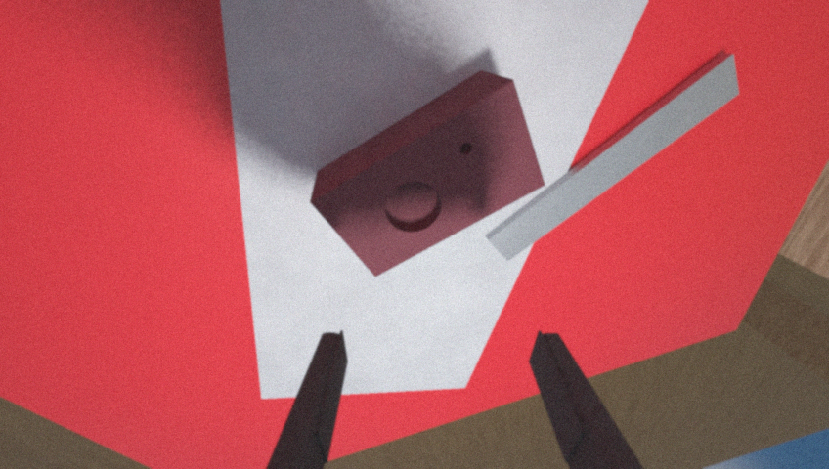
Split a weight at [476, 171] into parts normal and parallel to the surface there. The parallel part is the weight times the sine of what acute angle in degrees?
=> 0 degrees
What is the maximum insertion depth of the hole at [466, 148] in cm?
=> 0.5 centimeters
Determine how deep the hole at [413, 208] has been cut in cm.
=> 1.0 centimeters
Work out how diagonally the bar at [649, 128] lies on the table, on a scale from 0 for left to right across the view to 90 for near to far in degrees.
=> 41 degrees
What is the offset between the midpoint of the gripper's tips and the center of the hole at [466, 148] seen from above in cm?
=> 5.4 centimeters
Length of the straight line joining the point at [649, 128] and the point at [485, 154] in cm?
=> 13.4 centimeters
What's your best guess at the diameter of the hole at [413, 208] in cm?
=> 3.1 centimeters
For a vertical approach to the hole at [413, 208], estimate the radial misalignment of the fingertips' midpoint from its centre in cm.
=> 1.4 centimeters
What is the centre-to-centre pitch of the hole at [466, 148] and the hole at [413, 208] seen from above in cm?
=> 4.1 centimeters
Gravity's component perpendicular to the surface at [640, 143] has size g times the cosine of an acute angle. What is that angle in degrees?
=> 0 degrees
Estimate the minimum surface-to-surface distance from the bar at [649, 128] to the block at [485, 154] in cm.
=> 3.8 centimeters
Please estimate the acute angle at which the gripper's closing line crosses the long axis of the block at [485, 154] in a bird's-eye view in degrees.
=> 29 degrees
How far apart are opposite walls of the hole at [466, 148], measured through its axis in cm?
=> 0.6 centimeters
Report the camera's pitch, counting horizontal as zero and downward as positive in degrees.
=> 56 degrees
